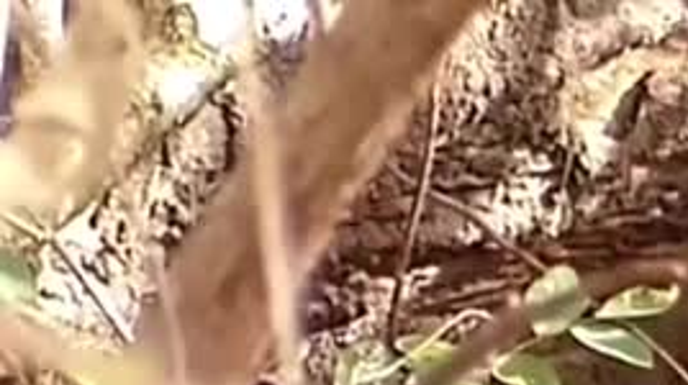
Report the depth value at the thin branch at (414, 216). Close to 105.3 cm.
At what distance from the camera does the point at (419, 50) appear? Roughly 63.7 cm.
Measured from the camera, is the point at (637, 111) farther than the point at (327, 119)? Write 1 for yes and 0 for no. 1
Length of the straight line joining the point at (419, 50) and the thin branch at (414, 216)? Just about 41.7 cm.
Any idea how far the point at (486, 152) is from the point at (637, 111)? I get 5.6 cm.
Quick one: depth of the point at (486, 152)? I'd estimate 123.6 cm.
